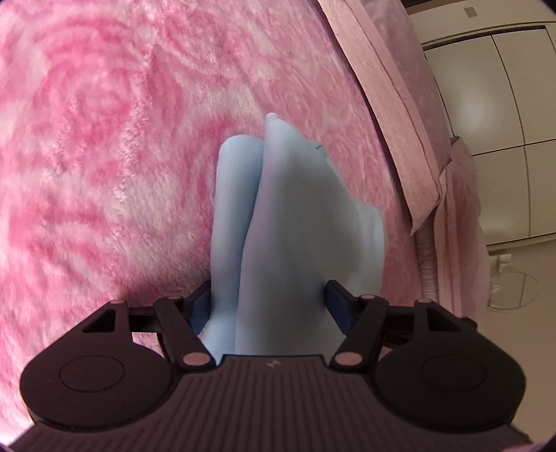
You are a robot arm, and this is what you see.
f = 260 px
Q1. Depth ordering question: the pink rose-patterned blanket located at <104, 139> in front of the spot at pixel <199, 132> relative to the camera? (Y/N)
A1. Y

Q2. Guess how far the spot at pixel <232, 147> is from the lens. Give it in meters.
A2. around 0.164 m

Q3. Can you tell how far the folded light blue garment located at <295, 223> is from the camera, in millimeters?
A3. around 138 mm

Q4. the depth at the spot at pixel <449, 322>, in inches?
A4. around 2.7 in

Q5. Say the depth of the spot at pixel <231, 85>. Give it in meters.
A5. around 0.200 m

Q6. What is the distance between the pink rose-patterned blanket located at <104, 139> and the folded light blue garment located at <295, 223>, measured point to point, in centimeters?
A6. around 11.4 cm

